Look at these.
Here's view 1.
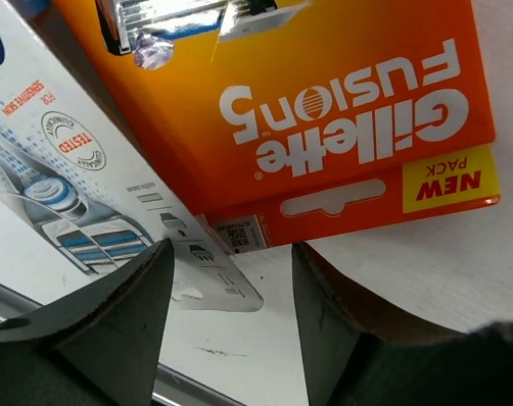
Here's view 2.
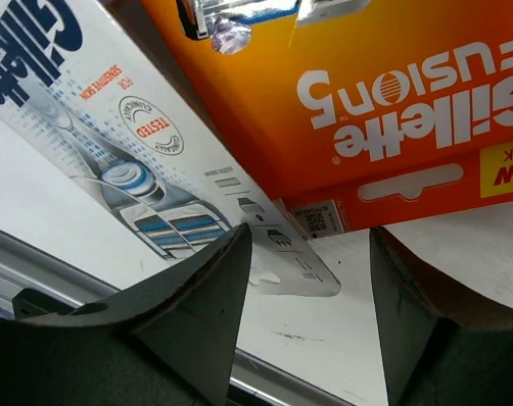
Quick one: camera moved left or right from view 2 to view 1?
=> right
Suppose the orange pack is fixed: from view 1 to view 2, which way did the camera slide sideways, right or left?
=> left
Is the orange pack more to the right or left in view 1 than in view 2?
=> left
